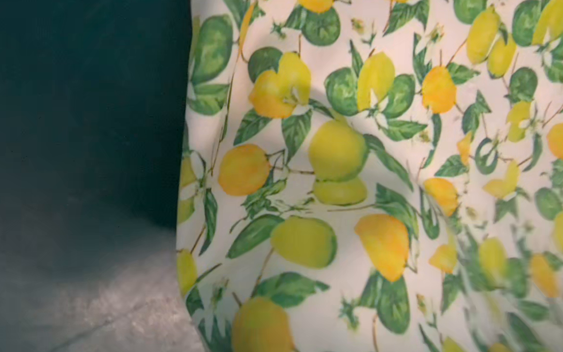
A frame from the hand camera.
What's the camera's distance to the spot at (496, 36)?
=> Maybe 20.3 cm.
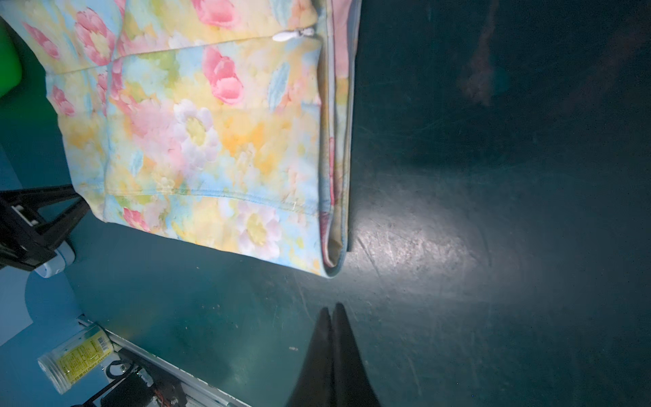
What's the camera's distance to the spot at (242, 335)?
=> Maybe 26.5 cm.
